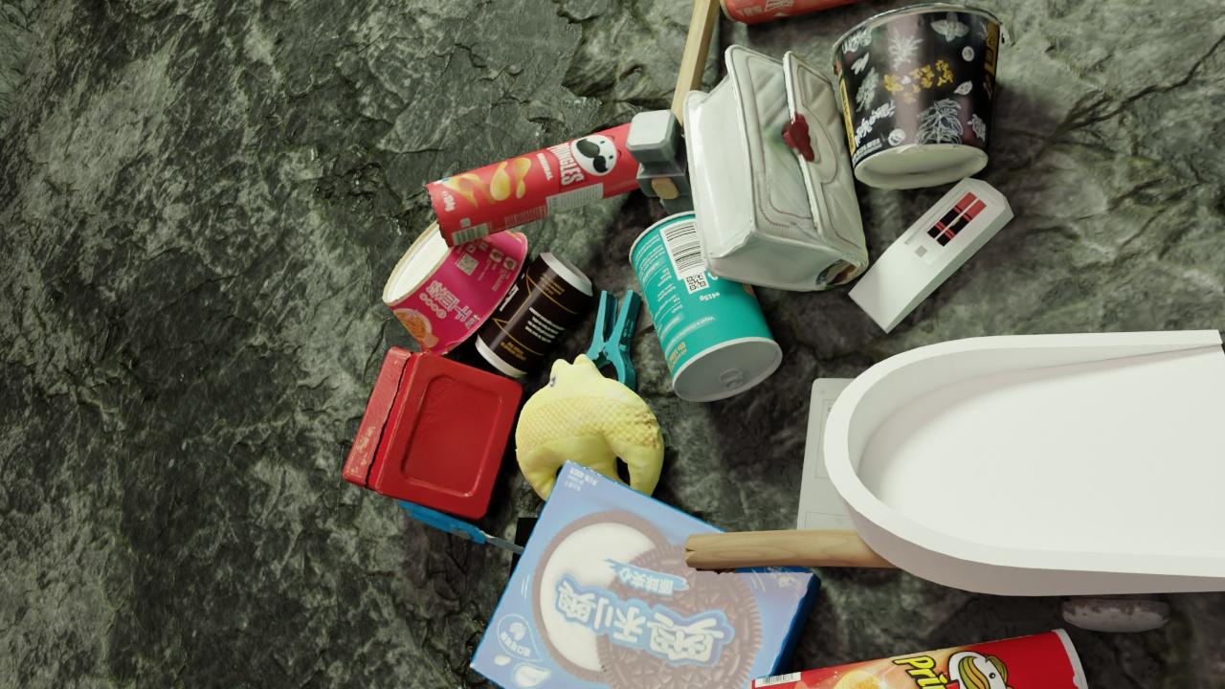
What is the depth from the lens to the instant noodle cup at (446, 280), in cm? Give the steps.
Edges: (520, 232), (423, 350)
Actual size parallel to the image plane ≈ 17.1 cm
Size in the image = sqrt((520 - 423)^2 + (350 - 232)^2) = 153 px
Focal length ≈ 880 px
Distance = focal length * actual size / size in the image = 880 * 17.1 / 153 = 98.4 cm
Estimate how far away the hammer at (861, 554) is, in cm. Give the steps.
Edges: (689, 535), (1169, 612)
Actual size parallel to the image plane ≈ 35.0 cm
Size in the image = sqrt((1169 - 689)^2 + (612 - 535)^2) = 486 px
Distance = focal length * actual size / size in the image = 880 * 35.0 / 486 = 63.4 cm
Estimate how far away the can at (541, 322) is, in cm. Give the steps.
Edges: (576, 267), (490, 364)
Actual size parallel to the image plane ≈ 13.9 cm
Size in the image = sqrt((576 - 490)^2 + (364 - 267)^2) = 130 px
Distance = focal length * actual size / size in the image = 880 * 13.9 / 130 = 94.1 cm
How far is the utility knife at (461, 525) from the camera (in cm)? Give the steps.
Edges: (399, 505), (523, 551)
Actual size parallel to the image plane ≈ 14.1 cm
Size in the image = sqrt((523 - 399)^2 + (551 - 505)^2) = 132 px
Distance = focal length * actual size / size in the image = 880 * 14.1 / 132 = 94.0 cm
